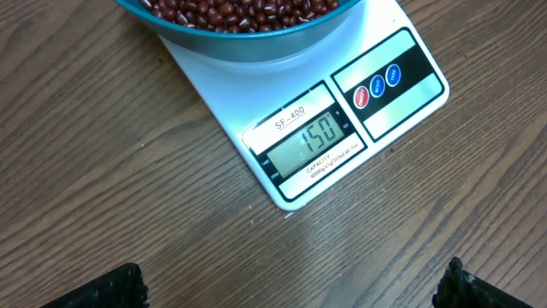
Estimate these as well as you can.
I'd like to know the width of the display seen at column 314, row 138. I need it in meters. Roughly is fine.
Looks like 0.02 metres.
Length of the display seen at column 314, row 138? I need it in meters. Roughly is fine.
It's 0.05 metres long.
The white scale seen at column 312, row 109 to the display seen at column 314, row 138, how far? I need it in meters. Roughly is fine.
Around 0.02 metres, point to point.
